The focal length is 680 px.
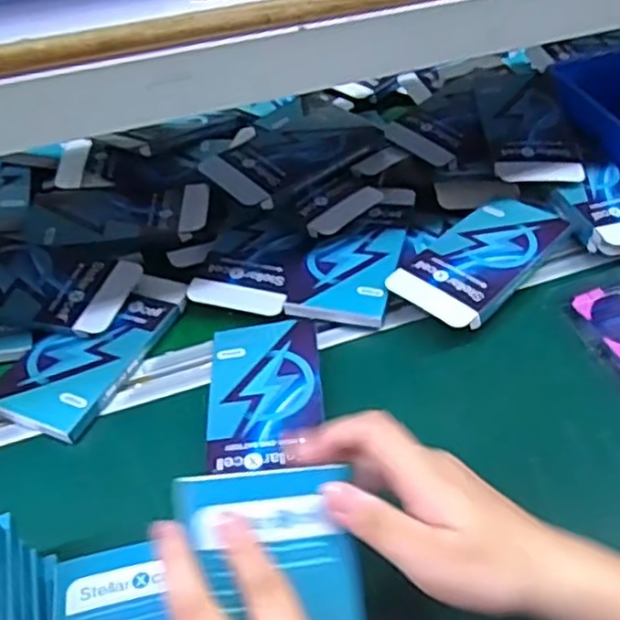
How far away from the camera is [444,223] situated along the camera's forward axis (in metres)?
0.588

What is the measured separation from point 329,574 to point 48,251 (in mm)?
379

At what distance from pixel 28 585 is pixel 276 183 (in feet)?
1.147

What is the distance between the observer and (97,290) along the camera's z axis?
0.540 metres

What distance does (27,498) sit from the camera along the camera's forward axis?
1.445 ft

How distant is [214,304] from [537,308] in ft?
0.816

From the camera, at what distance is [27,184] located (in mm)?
653

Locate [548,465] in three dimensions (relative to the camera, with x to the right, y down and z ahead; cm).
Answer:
(15.5, 10.1, 42.2)

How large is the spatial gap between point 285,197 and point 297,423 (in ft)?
0.688

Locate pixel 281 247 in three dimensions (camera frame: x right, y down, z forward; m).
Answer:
(-0.022, -0.050, 0.566)

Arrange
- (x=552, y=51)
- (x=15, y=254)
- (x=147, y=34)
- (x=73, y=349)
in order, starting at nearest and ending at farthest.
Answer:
(x=147, y=34)
(x=73, y=349)
(x=15, y=254)
(x=552, y=51)

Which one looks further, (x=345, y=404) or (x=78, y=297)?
(x=78, y=297)

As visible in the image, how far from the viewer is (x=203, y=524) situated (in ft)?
1.006

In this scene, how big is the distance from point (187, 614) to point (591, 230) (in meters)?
0.429

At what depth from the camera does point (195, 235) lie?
1.933 ft

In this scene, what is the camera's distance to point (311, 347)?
0.490 meters

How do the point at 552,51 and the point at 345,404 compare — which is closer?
the point at 345,404

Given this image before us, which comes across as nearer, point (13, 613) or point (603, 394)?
point (13, 613)

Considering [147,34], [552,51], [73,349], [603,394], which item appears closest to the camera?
[147,34]

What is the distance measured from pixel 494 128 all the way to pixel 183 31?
0.322m

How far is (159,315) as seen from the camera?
53.4cm

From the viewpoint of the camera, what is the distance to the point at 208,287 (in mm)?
543

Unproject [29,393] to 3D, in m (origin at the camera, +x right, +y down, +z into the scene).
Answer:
(-0.191, 0.059, 0.489)
